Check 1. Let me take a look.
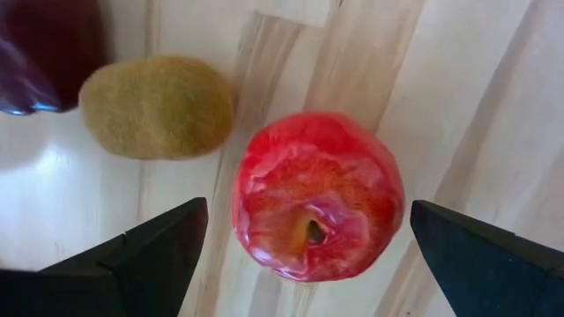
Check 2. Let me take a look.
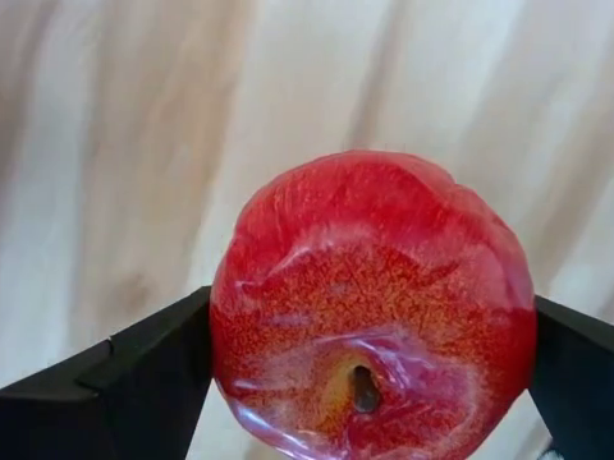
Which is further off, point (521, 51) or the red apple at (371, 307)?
point (521, 51)
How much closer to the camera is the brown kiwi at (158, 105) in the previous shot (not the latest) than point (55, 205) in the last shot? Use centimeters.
2.2
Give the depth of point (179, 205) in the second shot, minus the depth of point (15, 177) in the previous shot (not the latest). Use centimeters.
-6.7
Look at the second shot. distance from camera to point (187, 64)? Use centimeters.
13.7
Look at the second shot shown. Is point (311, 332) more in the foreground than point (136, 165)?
Yep
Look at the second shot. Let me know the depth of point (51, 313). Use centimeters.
16.4
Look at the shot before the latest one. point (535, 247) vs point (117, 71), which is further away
point (117, 71)
